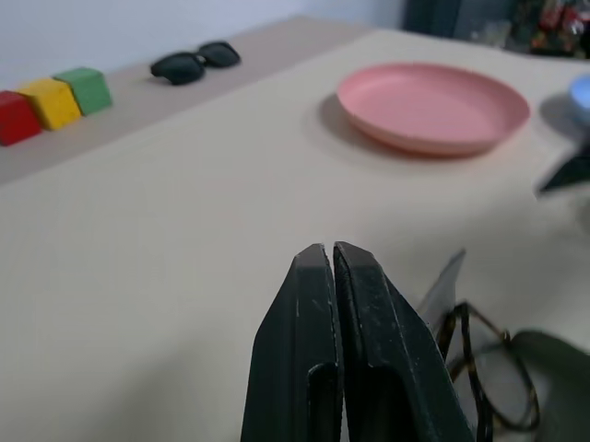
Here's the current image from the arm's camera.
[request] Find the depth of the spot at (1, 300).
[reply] 8.3 in
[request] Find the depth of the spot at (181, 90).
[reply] 18.1 in
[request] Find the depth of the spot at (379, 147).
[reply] 13.3 in
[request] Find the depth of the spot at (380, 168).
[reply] 12.3 in
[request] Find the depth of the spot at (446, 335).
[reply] 7.1 in
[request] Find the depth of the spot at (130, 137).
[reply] 14.5 in
